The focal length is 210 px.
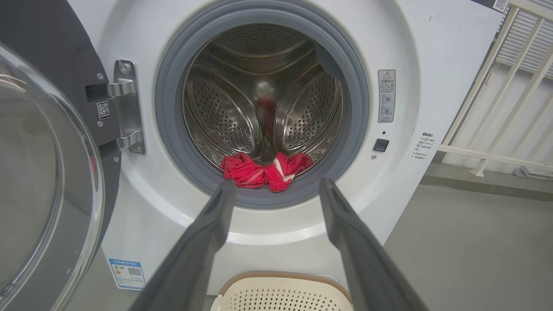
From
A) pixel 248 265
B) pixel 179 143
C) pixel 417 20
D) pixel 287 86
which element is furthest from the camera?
pixel 287 86

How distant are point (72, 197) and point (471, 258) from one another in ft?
3.697

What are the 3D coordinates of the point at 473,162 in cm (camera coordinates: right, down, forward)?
(132.3, 7.9, 136.5)

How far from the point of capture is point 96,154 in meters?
0.162

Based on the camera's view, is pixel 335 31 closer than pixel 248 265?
Yes

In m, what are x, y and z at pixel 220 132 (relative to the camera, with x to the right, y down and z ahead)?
(-0.179, -0.056, 0.670)

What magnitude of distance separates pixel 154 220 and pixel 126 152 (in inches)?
5.26

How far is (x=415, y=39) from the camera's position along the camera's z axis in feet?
0.861

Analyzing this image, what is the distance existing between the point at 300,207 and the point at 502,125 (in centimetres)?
154.6

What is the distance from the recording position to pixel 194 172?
0.354 meters

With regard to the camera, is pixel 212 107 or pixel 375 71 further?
pixel 212 107

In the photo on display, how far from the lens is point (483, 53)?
273 millimetres

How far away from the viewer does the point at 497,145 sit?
1.236m

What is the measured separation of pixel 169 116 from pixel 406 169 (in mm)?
391

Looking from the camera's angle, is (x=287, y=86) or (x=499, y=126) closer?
(x=287, y=86)

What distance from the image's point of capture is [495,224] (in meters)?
0.934

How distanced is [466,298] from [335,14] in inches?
33.74

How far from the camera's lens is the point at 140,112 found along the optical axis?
29.7 cm

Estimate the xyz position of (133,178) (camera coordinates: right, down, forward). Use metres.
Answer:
(-0.237, 0.046, 0.338)

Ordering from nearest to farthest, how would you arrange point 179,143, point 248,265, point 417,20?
point 417,20 → point 179,143 → point 248,265

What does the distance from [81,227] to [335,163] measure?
334mm

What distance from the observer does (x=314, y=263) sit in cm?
44.3

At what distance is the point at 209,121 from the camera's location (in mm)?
651
